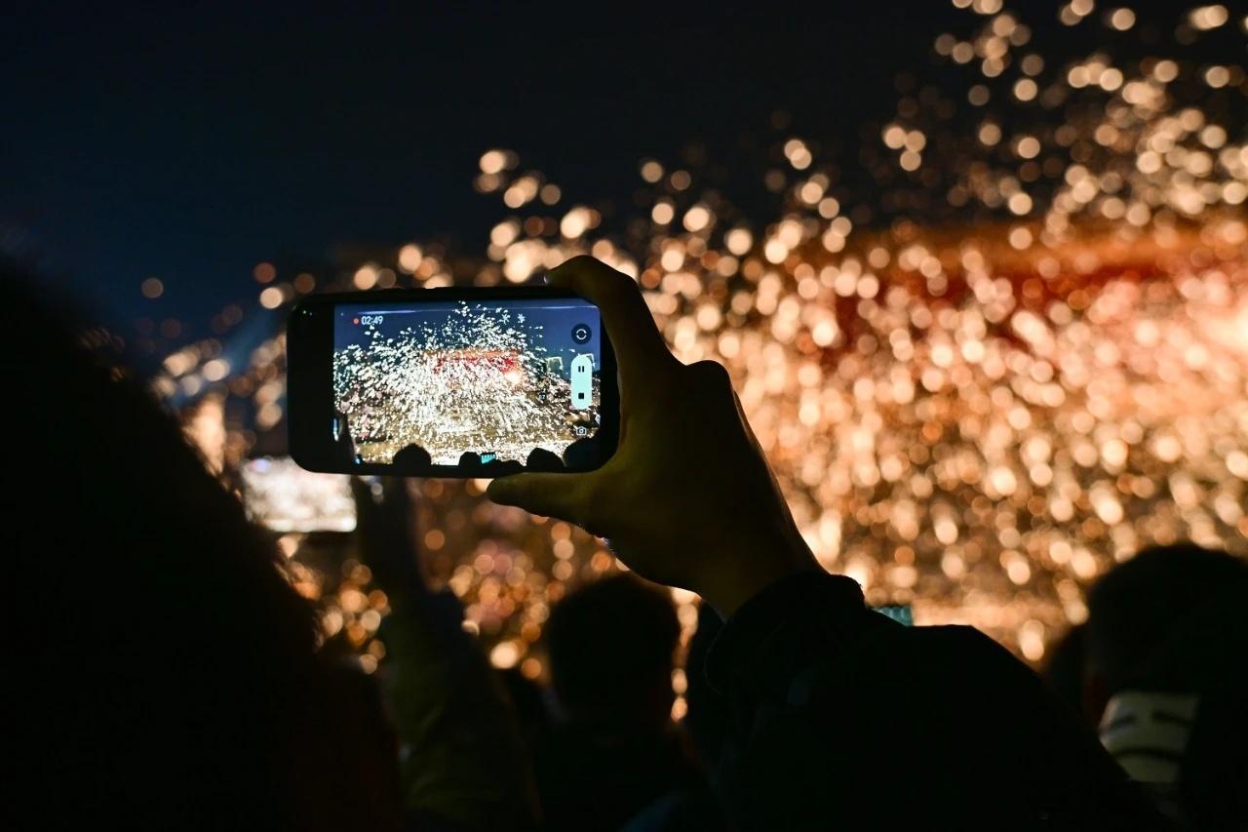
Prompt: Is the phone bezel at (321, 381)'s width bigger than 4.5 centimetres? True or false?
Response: True.

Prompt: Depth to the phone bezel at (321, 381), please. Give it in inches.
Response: The range from the camera to the phone bezel at (321, 381) is 34.3 inches.

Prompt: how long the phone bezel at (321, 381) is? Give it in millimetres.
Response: In the real world, the longest dimension of the phone bezel at (321, 381) is about 148 millimetres.

